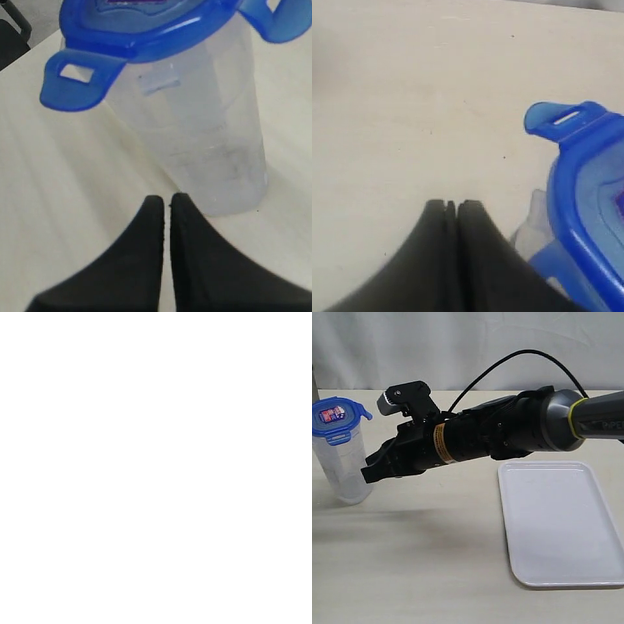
I want to know how far the surface at (612, 128) is from the camera. [centimetres] Roughly is fine. Digits only.
17
I wonder if the surface at (325, 85) is further away from the camera than the surface at (559, 84). True or false?
false
Estimate the distance between the camera and the surface at (321, 285). [centimetres] Roughly is fine. Digits only.
28
Compute the norm of the vector from the surface at (612, 128) to the surface at (467, 30). [centimetres] Roughly is fine. Digits only.
31
Determine whether the surface at (467, 30) or the surface at (362, 144) is closer to the camera.
surface at (362, 144)
